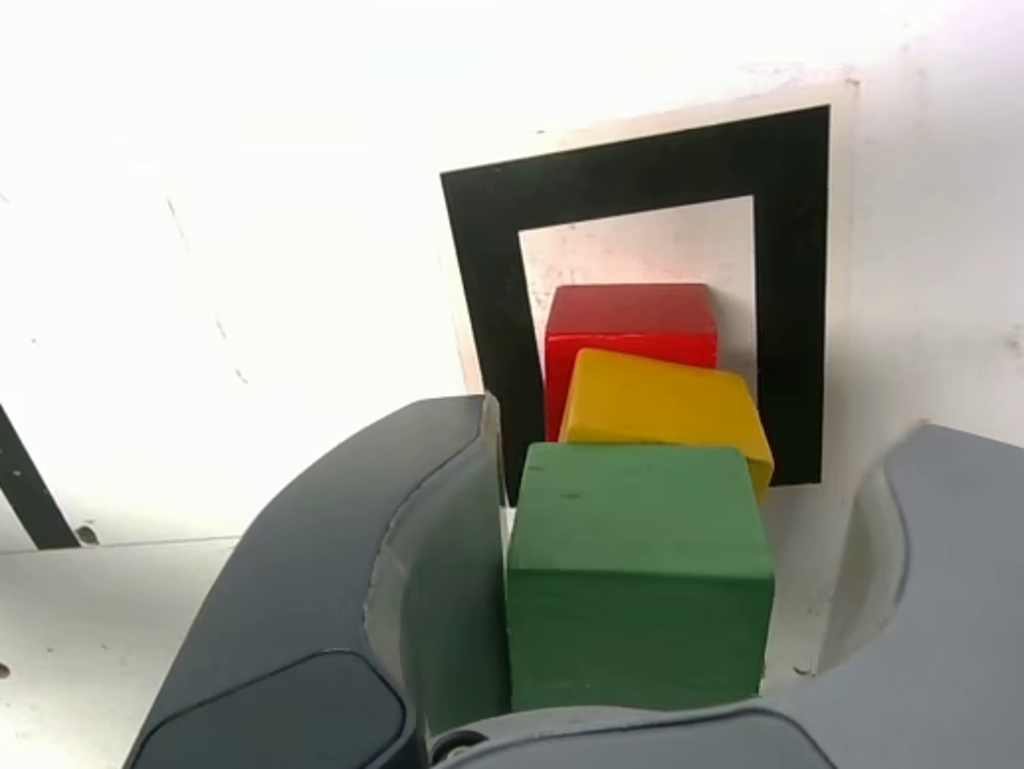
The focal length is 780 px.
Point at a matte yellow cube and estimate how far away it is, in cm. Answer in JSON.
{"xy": [628, 399], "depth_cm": 16.3}
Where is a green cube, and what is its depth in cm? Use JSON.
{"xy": [638, 553], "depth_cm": 11.9}
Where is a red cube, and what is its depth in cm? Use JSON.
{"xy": [664, 324], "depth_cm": 18.6}
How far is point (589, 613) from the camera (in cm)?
12.0
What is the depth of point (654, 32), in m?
0.182
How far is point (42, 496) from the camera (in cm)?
28.6
